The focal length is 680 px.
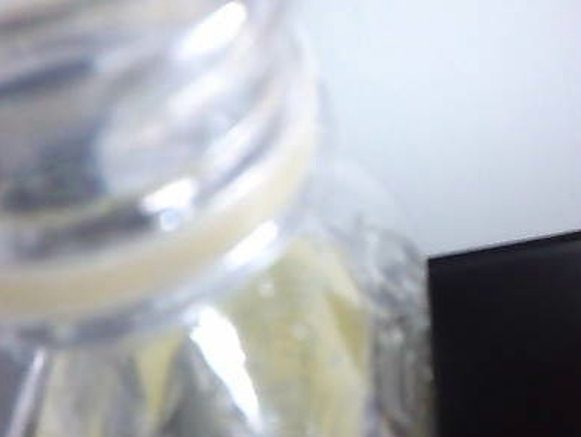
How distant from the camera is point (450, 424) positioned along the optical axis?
0.205m

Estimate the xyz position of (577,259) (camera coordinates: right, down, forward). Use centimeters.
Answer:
(8.5, 1.2, 20.6)

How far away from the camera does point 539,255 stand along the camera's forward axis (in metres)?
0.210

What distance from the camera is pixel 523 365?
0.203 meters

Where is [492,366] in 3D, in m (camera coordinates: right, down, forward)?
(0.060, 0.044, 0.205)

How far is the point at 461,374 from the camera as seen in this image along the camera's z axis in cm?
20.7

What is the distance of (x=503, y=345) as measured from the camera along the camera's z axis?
205 millimetres

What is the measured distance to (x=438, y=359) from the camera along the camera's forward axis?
0.210 m

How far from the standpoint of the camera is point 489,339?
207mm

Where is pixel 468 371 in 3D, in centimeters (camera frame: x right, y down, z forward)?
(5.3, 4.6, 20.7)

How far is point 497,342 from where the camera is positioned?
206 mm

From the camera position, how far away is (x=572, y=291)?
8.03 inches
